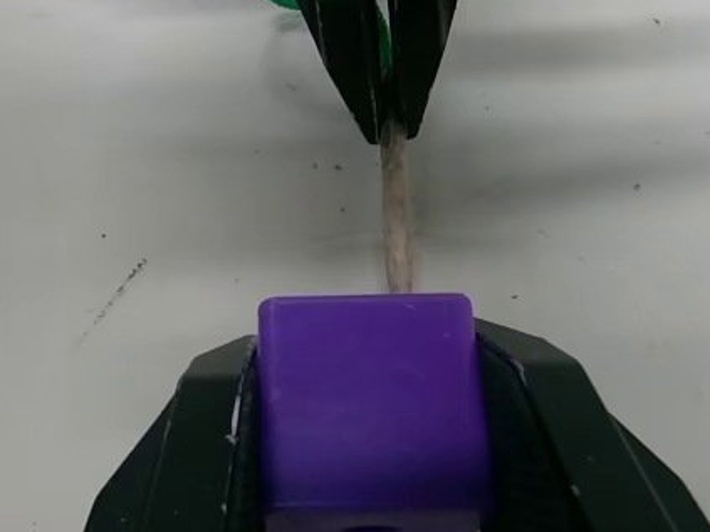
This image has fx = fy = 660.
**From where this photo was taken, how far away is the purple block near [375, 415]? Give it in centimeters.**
about 7.8cm

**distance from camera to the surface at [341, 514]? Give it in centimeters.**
about 7.4cm

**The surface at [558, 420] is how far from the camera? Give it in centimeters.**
about 7.0cm

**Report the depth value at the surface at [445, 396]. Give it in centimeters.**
about 8.0cm

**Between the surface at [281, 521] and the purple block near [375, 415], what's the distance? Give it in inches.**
about 0.7in

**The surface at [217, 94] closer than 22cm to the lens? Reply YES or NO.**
YES

